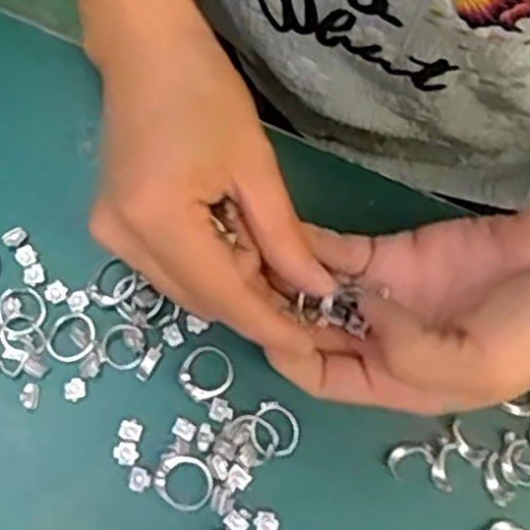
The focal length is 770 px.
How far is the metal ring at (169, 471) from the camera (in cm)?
31.3
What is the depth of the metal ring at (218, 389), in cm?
32.7
